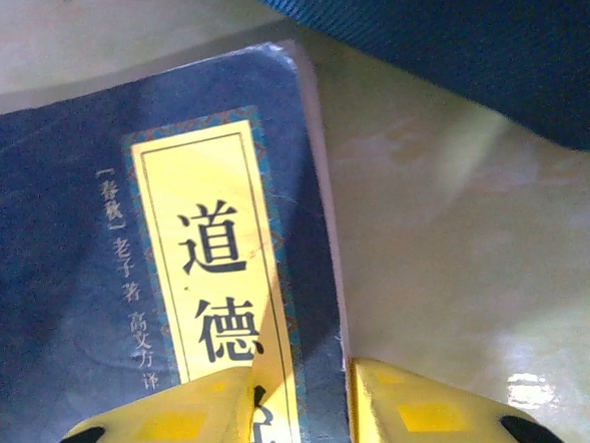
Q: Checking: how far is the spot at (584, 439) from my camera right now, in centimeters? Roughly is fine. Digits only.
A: 8
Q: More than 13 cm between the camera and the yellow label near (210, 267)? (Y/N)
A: N.
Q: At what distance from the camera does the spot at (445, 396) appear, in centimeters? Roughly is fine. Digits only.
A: 7
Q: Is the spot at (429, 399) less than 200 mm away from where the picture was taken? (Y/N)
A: Y.
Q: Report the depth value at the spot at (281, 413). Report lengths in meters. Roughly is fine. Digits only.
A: 0.09
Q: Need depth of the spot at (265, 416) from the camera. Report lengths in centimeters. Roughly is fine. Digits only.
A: 9
